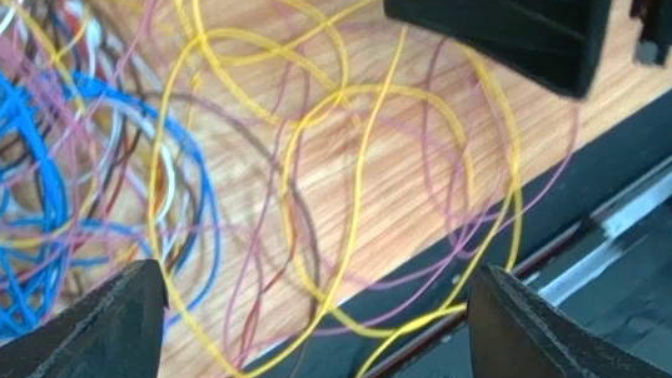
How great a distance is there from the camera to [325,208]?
357 mm

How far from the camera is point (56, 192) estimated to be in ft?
0.914

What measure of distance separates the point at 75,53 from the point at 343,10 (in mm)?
133

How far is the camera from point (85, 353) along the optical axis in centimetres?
9.9

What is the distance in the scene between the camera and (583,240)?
1.380ft

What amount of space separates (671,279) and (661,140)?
83 millimetres

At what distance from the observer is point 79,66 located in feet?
0.934

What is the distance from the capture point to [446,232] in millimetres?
384

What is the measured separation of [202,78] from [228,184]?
4.6 centimetres

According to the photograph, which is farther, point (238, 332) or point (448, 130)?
point (448, 130)

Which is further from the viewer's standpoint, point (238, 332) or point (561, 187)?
point (561, 187)

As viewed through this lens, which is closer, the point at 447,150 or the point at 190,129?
the point at 190,129

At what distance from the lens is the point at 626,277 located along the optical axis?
1.402 ft

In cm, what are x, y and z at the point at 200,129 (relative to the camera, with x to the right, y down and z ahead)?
(-5.6, -2.5, 33.5)

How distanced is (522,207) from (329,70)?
123 millimetres

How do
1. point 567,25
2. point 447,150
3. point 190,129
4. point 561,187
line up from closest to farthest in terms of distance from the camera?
point 567,25 → point 190,129 → point 447,150 → point 561,187

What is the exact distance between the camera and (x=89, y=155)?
28.4cm

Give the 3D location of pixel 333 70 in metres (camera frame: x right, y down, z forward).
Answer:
(-0.001, -0.053, 0.365)

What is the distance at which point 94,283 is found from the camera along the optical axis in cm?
30.4

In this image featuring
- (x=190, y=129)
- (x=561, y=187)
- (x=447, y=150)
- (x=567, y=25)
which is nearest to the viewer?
(x=567, y=25)

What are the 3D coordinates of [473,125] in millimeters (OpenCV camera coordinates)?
(66, -31, 395)

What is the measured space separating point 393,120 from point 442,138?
27mm
